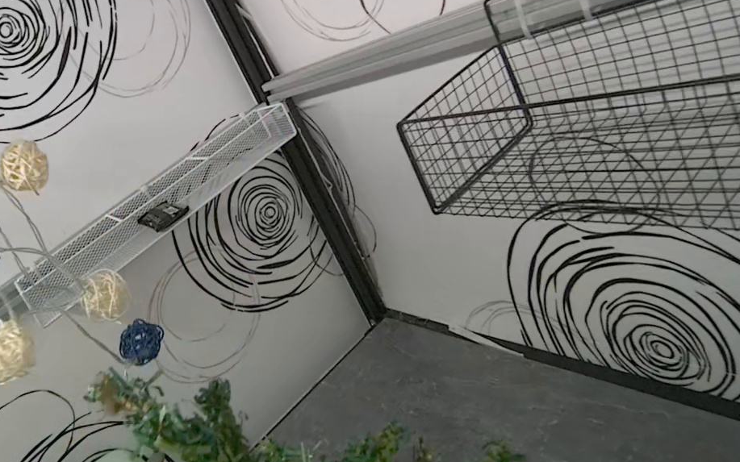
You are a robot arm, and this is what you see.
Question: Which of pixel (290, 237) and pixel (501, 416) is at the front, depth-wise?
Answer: Pixel (501, 416).

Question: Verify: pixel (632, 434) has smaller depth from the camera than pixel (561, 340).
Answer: Yep.

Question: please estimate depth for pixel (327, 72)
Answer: Approx. 29.0 inches.

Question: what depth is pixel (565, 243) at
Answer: Approx. 28.7 inches.

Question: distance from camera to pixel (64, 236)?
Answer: Approx. 27.0 inches.

